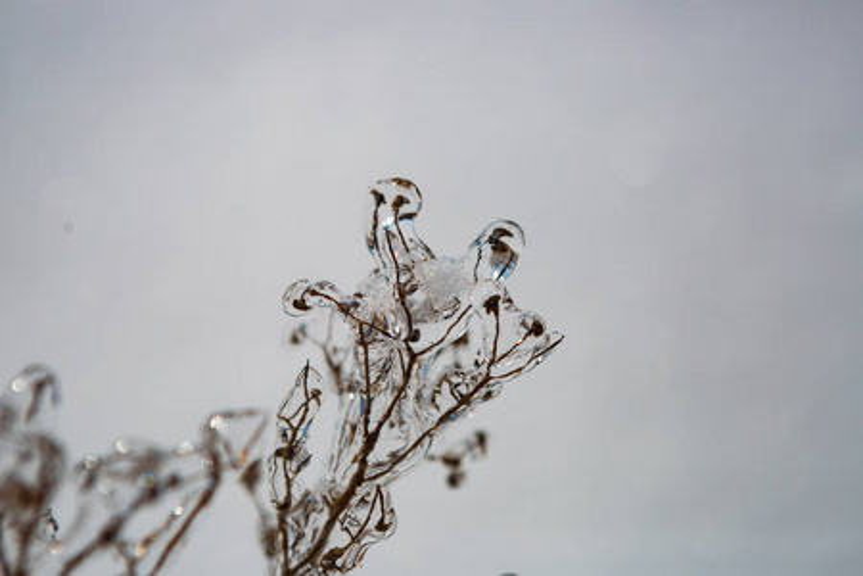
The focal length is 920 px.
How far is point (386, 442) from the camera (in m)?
0.162
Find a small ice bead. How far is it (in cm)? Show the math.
Pixel: (497, 250)
Edges: (480, 279), (513, 223)
Size in pixels = √((513 - 480)² + (279 - 223)²) = 65 px
True size ≈ 1.2 cm
Depth = focal length × true size / size in pixels = 920 × 1.2 / 65 = 17.0 cm
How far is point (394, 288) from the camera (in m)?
0.169
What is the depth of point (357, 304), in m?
0.169
